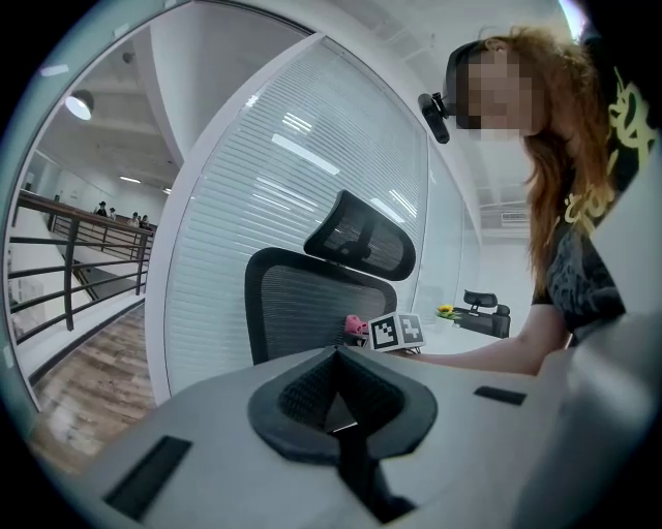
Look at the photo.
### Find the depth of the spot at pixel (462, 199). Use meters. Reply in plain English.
The camera is 1.594 meters from the spot at pixel (462, 199).

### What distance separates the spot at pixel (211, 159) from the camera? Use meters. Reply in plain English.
I'd say 0.292 meters.

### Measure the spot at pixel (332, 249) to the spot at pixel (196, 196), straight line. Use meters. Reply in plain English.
It comes to 0.356 meters.

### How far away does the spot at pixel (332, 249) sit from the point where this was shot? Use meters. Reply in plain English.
Looks like 0.344 meters.

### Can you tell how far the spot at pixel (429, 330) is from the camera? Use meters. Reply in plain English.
It's 0.819 meters away.

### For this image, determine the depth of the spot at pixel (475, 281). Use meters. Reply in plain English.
It's 2.306 meters away.

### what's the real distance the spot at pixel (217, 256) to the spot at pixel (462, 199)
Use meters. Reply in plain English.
Straight line: 2.491 meters.

